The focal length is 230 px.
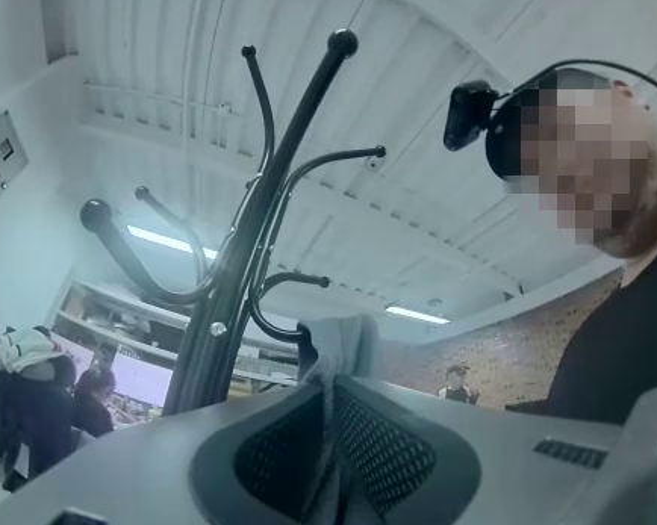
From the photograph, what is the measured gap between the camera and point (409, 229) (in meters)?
2.178

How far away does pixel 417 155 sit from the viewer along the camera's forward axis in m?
1.564

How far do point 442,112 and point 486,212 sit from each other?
1.105 m

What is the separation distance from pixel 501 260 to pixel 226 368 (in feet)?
10.472

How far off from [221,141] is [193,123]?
0.269 metres

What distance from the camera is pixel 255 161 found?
1.711 metres

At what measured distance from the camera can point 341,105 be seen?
1326mm

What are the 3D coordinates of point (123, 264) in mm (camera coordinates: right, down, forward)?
(-132, 0, 117)

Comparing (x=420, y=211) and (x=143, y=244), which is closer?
(x=420, y=211)

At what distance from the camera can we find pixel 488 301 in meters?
3.245

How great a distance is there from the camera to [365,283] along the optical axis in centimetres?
317.1

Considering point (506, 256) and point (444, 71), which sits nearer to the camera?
point (444, 71)

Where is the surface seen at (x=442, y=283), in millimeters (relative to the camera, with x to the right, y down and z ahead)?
(1594, 290, 2974)

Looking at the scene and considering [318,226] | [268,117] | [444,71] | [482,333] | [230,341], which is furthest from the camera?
[482,333]

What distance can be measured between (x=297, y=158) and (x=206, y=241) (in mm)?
1760

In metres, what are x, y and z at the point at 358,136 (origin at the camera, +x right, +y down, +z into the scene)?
(0.210, -0.898, 1.507)

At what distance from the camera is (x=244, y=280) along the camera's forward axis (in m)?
0.198

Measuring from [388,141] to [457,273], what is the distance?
199.8cm

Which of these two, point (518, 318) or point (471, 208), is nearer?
point (471, 208)

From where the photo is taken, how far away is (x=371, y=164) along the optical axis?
1640mm

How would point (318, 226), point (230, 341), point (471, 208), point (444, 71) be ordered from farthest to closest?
point (318, 226) > point (471, 208) > point (444, 71) > point (230, 341)

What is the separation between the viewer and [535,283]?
2.743 meters

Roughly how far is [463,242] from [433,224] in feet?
1.619
